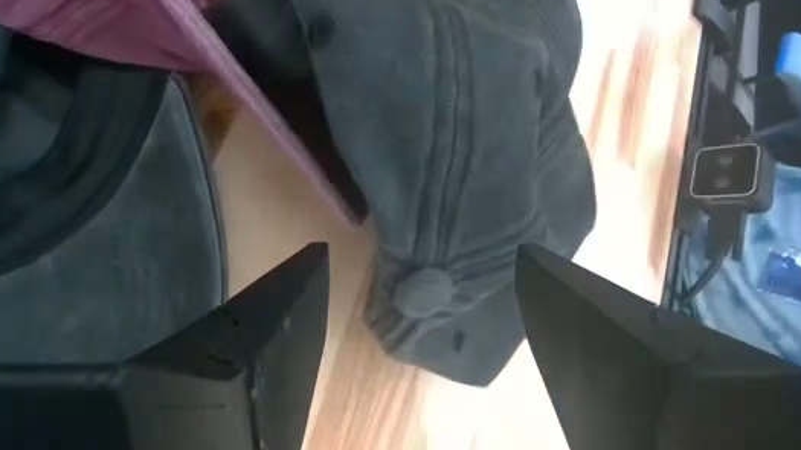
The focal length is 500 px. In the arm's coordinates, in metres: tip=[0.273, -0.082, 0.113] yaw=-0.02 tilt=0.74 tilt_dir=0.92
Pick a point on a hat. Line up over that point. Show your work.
Hat: pixel (431, 46)
Spot straight below the gripper: (270, 283)
Gap right in the picture: about 0.006 m
Gap up in the picture: about 0.058 m
Picture right, in the arm's axes = (cos(yaw), sin(yaw)) = (cos(-0.02), sin(-0.02)) = (1.000, -0.020)
Picture up, in the arm's axes = (-sin(yaw), cos(yaw)) = (0.020, 1.000)
Move = gap right * picture right + gap up * picture up = 0.006 * (1.000, -0.020) + 0.058 * (0.020, 1.000) = (0.007, 0.058) m
Target = tip + move = (0.273, -0.082) + (0.007, 0.058) = (0.280, -0.024) m
Length of the move = sqrt(0.007^2 + 0.058^2) = 0.058 m
Lined up before the move (within 0.02 m)? 0.058 >= 0.02, so no
